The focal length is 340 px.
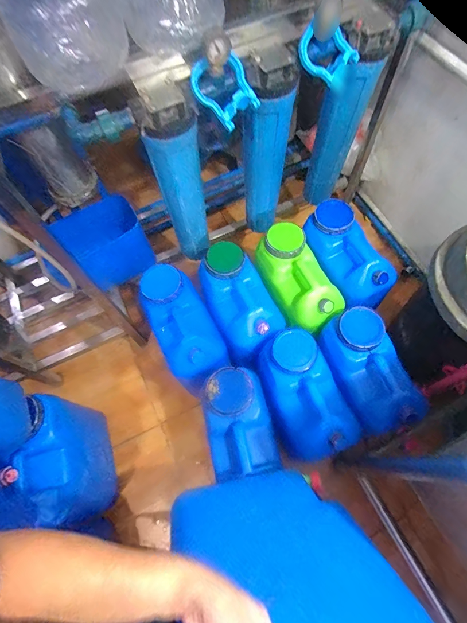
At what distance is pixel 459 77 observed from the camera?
102.4 cm

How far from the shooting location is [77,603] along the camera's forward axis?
320mm

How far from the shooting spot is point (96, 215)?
1172 mm

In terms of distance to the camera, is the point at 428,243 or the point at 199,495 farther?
the point at 428,243

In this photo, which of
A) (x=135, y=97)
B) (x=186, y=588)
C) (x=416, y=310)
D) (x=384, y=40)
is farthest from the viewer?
(x=416, y=310)

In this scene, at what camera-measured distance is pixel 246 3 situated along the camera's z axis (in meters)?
1.132

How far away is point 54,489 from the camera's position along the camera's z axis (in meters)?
0.857

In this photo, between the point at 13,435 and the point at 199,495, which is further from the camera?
the point at 13,435

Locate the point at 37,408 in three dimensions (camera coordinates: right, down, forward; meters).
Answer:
(-0.524, 0.259, 0.898)

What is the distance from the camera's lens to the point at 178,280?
98.7 centimetres

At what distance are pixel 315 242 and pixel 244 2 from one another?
842mm

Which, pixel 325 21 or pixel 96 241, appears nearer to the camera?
pixel 325 21

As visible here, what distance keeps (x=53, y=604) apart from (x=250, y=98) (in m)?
0.859

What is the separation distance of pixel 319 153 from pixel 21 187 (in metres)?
0.867

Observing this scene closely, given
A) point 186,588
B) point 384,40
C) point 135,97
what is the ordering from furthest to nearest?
1. point 384,40
2. point 135,97
3. point 186,588

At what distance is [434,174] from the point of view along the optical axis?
4.159ft

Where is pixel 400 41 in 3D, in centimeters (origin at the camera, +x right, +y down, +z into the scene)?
(48.2, -77.8, 96.8)

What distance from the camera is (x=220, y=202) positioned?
4.969ft

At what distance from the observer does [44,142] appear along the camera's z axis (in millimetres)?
789

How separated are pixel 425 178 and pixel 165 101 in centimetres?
109.7

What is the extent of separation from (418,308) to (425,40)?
81.6 cm

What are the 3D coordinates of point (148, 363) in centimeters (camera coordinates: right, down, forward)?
(-35.1, 21.8, 139.1)

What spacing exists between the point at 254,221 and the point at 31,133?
2.224 ft
